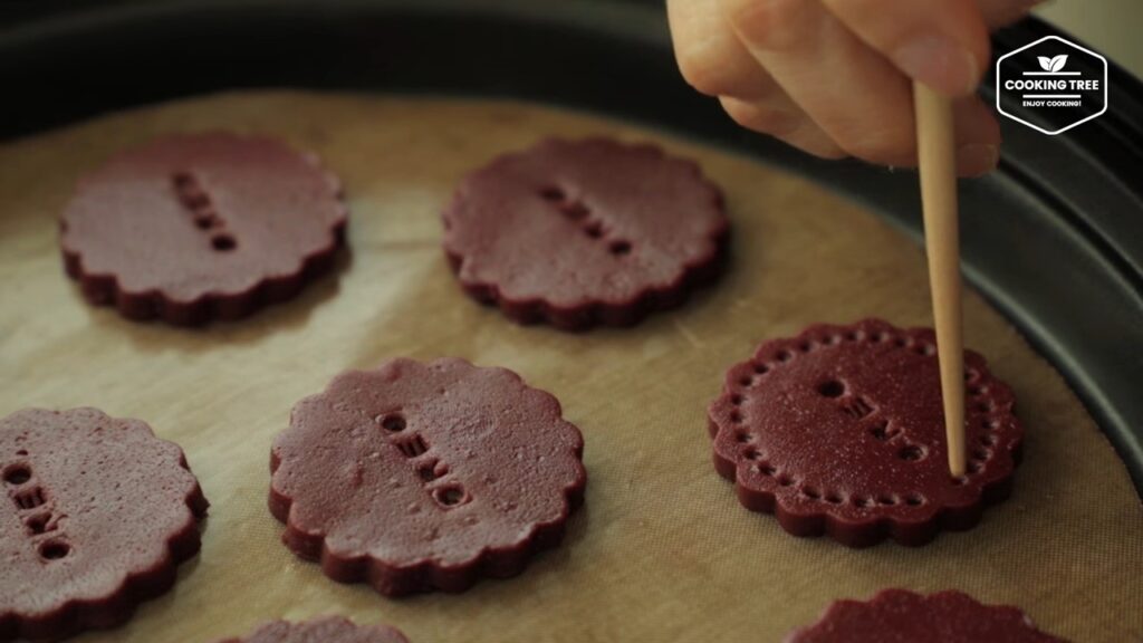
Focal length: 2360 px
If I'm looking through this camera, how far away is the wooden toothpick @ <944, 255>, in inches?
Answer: 13.9 inches or so.
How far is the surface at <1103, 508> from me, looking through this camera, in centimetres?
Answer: Roughly 37.9 centimetres from the viewpoint.
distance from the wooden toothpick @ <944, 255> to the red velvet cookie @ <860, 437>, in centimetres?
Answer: Best guess: 4.5 centimetres.
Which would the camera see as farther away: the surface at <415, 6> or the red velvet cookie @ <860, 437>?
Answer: The surface at <415, 6> is the farther one.
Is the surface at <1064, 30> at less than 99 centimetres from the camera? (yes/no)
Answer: Yes
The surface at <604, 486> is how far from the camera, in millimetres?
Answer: Around 389 millimetres.
